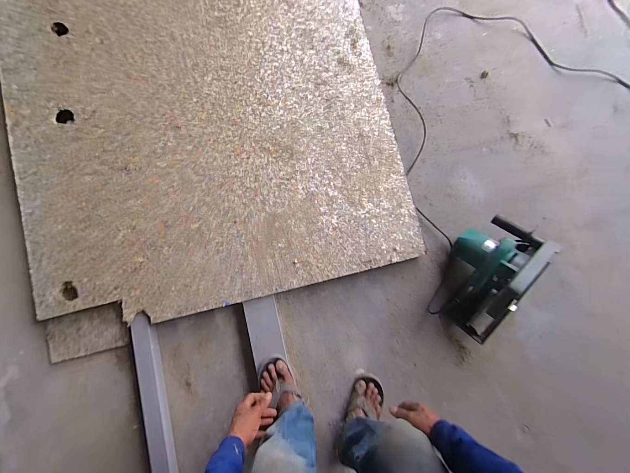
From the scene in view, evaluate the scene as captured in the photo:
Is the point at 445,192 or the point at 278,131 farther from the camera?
the point at 445,192

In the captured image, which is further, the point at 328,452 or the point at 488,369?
the point at 488,369

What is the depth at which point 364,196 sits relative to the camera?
38.41 inches

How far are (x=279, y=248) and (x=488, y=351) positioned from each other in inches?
32.07

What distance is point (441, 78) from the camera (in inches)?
43.17

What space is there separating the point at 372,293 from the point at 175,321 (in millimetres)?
657

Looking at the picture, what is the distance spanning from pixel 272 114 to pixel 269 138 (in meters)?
0.086

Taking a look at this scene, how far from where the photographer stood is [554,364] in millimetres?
1084

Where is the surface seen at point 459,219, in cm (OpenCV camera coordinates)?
(53.9, -6.3, 104.7)

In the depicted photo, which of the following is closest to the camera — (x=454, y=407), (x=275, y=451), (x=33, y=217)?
(x=275, y=451)

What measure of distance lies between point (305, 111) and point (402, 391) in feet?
3.310

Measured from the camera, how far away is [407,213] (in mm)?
994

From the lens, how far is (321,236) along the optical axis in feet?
3.057

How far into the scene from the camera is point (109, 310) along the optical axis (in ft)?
2.875

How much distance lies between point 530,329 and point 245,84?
1.335 m

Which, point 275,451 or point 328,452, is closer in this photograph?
point 275,451

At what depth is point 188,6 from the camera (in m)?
0.923

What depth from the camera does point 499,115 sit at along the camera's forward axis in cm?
111.1

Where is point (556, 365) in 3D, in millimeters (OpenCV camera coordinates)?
(934, 500, 1089)

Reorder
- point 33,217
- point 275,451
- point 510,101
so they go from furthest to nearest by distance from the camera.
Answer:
point 510,101
point 33,217
point 275,451

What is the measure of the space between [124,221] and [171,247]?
0.161 meters

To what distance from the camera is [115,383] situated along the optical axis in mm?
878

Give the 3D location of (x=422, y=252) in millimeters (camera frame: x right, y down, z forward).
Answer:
(380, 58, 991)
